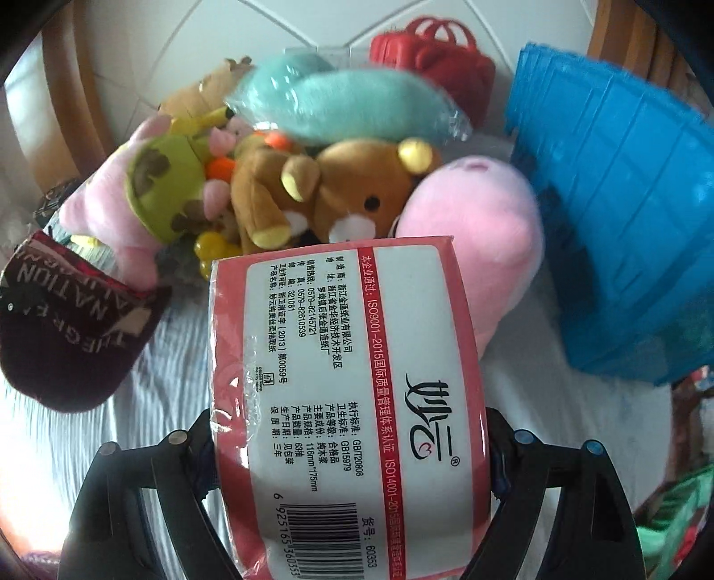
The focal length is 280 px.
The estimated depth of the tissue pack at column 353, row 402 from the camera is six centimetres.
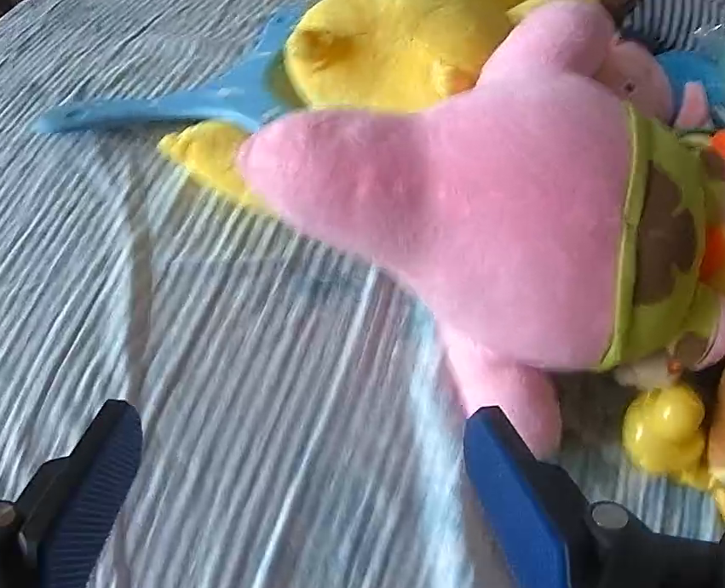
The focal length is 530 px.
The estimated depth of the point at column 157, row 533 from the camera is twenty-three centimetres.
